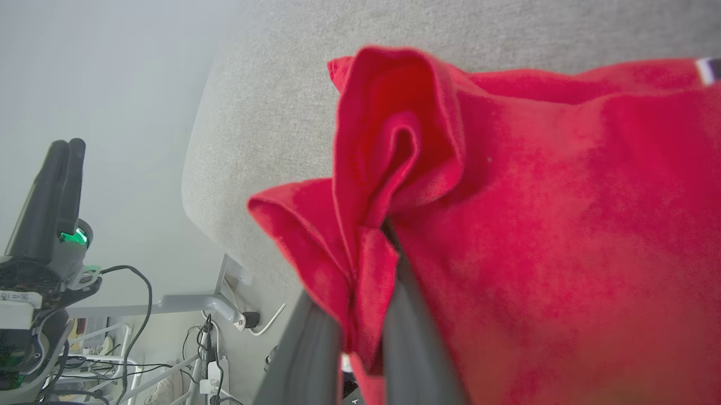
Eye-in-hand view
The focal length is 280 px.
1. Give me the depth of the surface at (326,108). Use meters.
0.207 m
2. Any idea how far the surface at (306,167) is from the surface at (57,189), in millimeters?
179 mm
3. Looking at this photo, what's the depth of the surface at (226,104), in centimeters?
35.3 cm
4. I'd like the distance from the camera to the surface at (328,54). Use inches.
8.5 in
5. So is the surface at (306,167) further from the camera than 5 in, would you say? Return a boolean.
true
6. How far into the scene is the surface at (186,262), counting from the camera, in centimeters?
86.9 cm
